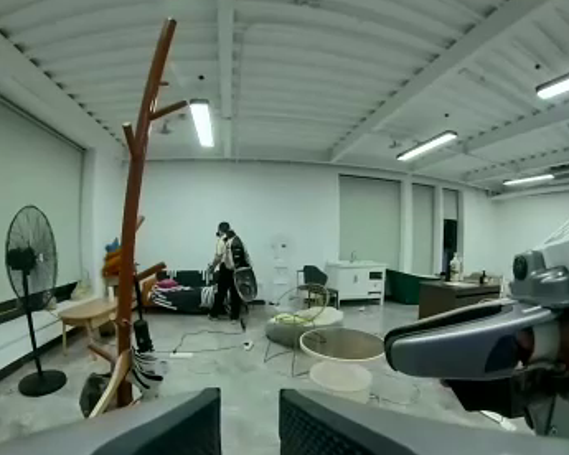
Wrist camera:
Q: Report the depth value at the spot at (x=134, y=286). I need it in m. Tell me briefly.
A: Depth: 0.48 metres.
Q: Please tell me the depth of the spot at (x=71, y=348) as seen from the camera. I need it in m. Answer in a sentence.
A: I'd say 1.81 metres.
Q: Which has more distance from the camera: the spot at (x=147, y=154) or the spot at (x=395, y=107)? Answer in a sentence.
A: The farther one is the spot at (x=147, y=154).
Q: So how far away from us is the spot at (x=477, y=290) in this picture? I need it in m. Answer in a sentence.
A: The depth is 2.02 metres.
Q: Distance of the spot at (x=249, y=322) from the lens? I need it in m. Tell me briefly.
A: About 3.12 metres from the camera.
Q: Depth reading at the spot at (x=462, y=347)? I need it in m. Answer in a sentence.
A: Its depth is about 0.12 metres.
